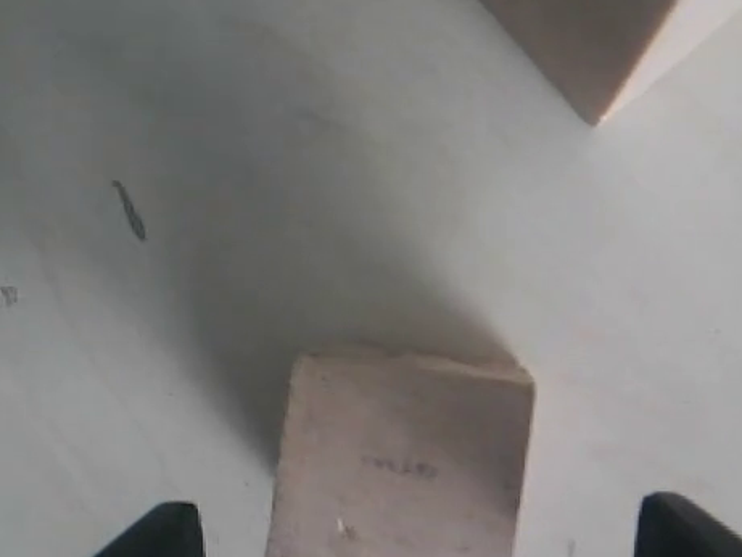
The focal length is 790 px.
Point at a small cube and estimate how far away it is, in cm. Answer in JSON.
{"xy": [396, 504], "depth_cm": 12.6}
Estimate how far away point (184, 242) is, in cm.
16.9
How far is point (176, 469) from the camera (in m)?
0.170
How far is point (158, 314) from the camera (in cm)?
17.0
